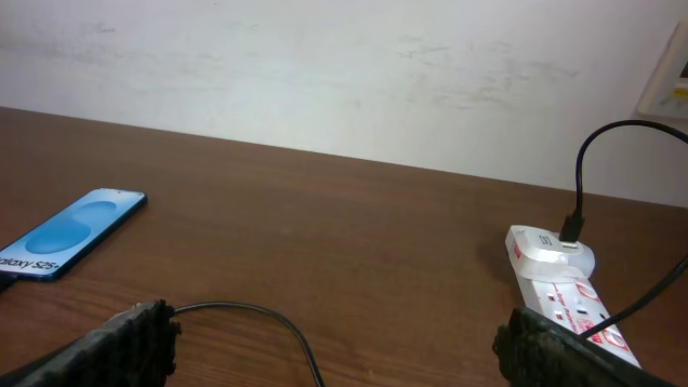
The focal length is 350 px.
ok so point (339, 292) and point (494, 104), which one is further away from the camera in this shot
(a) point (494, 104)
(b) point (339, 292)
a
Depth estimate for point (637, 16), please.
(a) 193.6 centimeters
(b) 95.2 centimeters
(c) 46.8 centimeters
c
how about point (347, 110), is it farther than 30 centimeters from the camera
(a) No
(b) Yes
b
